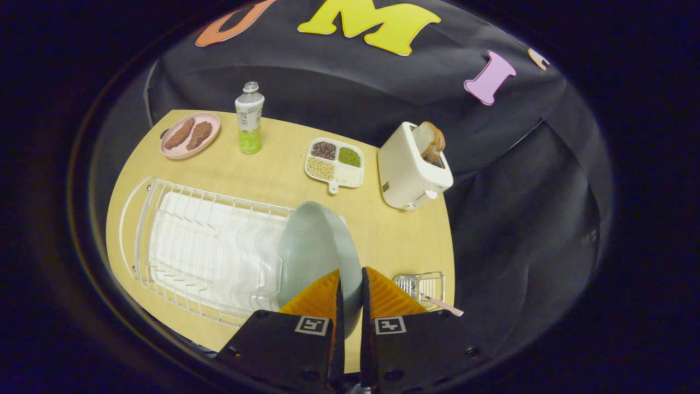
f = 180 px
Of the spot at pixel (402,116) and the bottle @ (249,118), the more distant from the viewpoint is the spot at pixel (402,116).
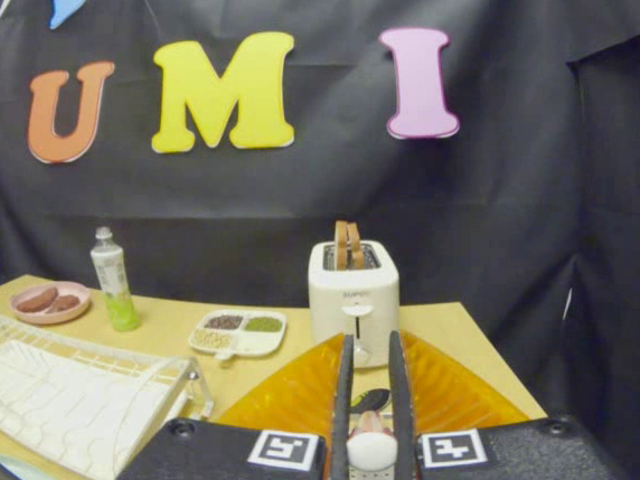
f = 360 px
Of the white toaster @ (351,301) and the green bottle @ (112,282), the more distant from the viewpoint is the green bottle.
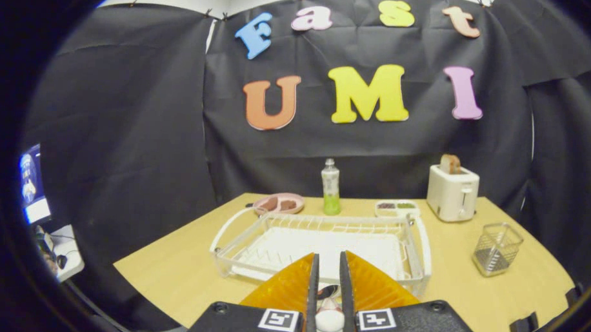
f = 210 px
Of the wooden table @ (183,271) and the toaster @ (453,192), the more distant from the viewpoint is the toaster.
